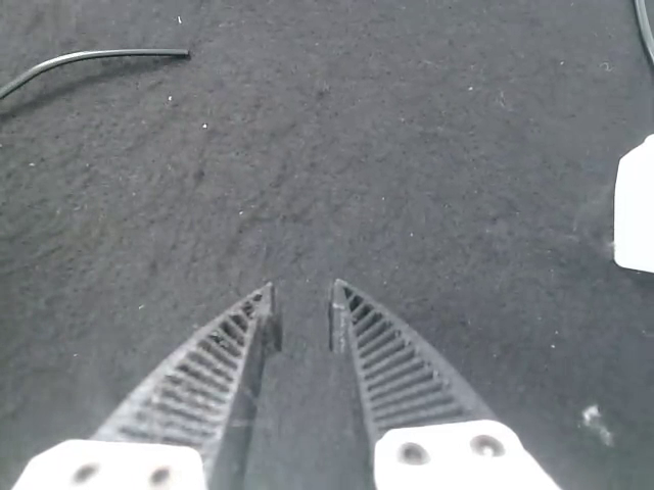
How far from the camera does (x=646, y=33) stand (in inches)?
8.45

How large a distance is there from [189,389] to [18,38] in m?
0.215

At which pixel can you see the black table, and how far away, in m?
[408,123], 0.203 m

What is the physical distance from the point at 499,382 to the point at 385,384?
9.1 cm

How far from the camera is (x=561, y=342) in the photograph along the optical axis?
6.73 inches

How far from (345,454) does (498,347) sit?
6.7cm

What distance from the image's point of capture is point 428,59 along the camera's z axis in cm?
21.4

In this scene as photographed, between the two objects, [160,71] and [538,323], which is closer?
[538,323]

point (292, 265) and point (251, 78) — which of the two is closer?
point (292, 265)

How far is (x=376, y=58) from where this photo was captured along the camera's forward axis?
214 millimetres

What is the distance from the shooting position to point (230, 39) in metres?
0.219

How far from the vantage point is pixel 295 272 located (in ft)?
0.596

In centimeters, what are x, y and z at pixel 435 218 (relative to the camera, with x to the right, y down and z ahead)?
(4.6, -0.8, 18.8)

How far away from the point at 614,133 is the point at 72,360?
0.778 ft

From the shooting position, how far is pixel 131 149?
0.656 ft

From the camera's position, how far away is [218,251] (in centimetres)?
18.5

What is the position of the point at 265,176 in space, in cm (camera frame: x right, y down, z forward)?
(-2.4, -2.6, 19.5)
